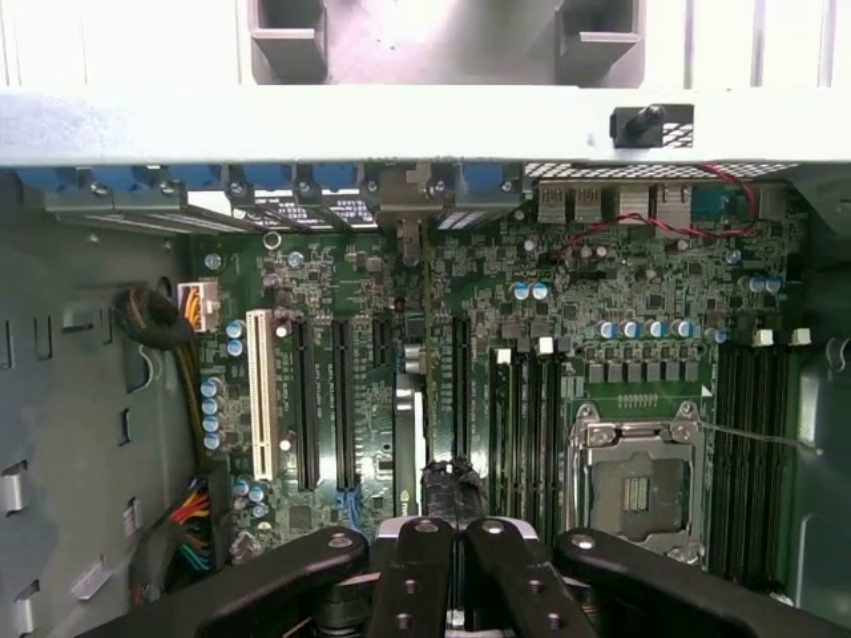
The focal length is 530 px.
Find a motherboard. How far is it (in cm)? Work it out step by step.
Position in the image: (362, 364)
Edges: (201, 372), (717, 372)
Apparent size = 717 - 201 = 516 px
Actual size: about 27.4 cm
Depth = focal length * actual size / apparent size = 530 * 27.4 / 516 = 28.1 cm
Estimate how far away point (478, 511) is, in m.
0.136
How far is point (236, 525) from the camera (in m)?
0.278
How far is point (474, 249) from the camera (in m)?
0.270
